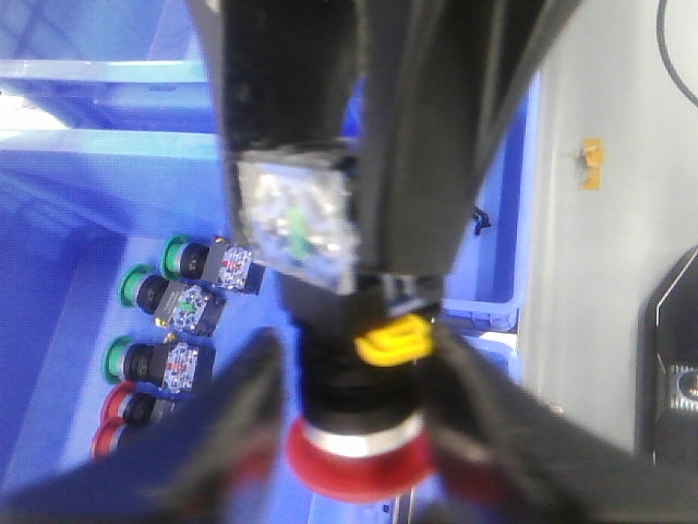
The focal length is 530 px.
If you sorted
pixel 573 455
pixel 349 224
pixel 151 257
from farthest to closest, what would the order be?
1. pixel 151 257
2. pixel 349 224
3. pixel 573 455

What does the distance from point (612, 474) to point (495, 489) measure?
0.015m

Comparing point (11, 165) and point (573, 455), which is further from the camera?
point (11, 165)

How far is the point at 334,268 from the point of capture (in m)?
0.097

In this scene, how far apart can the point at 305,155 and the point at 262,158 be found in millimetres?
10

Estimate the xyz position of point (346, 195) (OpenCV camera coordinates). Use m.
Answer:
(-0.001, -0.007, 0.095)

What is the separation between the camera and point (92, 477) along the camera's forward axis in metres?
0.062

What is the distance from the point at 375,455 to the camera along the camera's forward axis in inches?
4.31

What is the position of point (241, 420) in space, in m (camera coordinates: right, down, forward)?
(-0.016, 0.028, 0.082)

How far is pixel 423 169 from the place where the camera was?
0.282 feet

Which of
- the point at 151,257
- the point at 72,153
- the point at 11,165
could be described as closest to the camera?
the point at 72,153

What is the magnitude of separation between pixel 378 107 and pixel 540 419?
0.052 metres

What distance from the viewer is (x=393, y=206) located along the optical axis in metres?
0.085

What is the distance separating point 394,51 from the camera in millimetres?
78

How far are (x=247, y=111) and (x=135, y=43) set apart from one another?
48.3 centimetres

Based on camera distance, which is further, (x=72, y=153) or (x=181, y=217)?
(x=181, y=217)

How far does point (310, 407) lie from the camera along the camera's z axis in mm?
116

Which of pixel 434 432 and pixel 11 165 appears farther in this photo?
pixel 11 165

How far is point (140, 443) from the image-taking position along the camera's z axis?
0.072 meters

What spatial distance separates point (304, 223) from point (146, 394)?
0.361 metres

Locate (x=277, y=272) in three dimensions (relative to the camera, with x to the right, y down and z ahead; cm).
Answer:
(-1.5, 0.7, 11.3)

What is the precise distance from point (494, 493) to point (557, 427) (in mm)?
14

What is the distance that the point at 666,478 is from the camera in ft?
0.207
